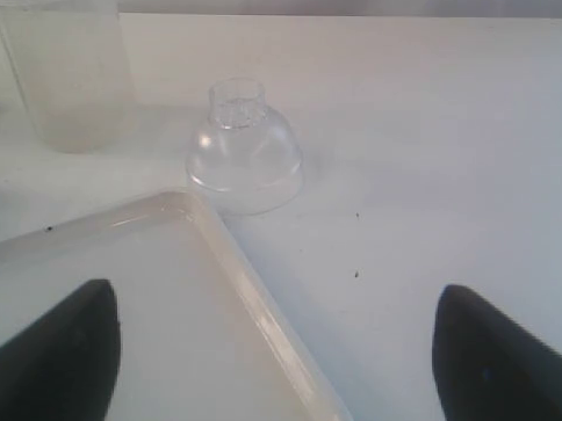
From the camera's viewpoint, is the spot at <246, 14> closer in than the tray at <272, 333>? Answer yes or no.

No.

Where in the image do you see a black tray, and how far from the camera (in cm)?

This photo doesn't show any black tray.

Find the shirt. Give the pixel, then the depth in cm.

I'd need a view that shows the shirt, and this one doesn't.

